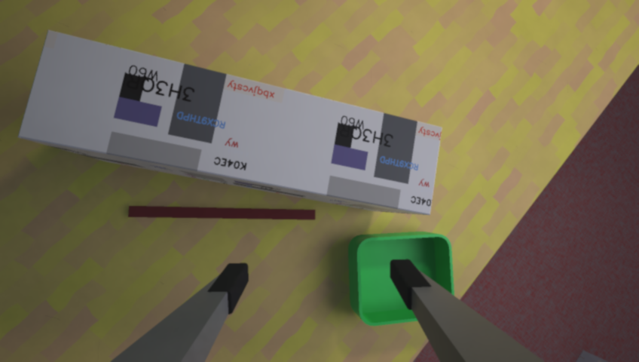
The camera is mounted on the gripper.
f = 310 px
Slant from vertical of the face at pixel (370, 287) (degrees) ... 90
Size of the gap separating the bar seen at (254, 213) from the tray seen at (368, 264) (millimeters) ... 44
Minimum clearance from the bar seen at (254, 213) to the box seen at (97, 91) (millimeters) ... 9
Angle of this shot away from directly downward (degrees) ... 12
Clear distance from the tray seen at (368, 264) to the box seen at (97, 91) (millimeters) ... 24
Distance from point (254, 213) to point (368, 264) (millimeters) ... 127
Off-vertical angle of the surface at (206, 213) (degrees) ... 90
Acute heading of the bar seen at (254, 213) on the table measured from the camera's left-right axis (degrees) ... 1
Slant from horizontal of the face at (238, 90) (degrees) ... 0
